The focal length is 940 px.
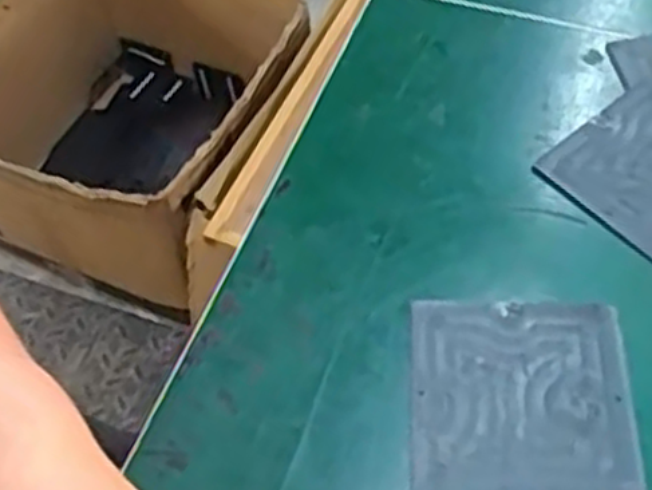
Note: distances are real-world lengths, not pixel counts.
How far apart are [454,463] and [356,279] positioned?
0.085 meters

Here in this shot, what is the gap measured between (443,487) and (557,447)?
44 mm

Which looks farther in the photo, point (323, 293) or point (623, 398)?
point (323, 293)

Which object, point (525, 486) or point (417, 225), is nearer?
point (525, 486)

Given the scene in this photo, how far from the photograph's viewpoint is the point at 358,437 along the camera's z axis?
34.7 centimetres

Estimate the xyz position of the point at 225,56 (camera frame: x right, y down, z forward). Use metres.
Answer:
(-0.137, -0.257, 1.273)

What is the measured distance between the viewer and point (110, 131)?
1363mm

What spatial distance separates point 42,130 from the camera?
1.384 meters

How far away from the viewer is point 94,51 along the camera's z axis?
1377mm

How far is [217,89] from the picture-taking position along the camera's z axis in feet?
4.460

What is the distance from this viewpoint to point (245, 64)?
125.9 centimetres

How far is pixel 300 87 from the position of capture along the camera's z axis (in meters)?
1.086

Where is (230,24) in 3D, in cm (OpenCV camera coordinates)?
(-12.5, -29.0, 122.3)

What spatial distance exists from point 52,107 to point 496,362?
3.777ft

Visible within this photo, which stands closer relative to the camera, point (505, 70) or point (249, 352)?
point (249, 352)

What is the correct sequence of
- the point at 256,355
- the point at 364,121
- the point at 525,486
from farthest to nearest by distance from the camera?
the point at 364,121, the point at 256,355, the point at 525,486

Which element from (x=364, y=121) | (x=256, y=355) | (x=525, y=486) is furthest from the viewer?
(x=364, y=121)

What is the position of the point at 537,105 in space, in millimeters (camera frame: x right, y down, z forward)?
(98, -65, 432)

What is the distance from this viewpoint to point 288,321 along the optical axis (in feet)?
1.233

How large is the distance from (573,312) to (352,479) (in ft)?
0.358

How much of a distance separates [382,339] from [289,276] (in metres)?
0.047

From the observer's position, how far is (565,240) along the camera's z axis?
391mm

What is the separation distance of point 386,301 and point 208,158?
2.235 feet
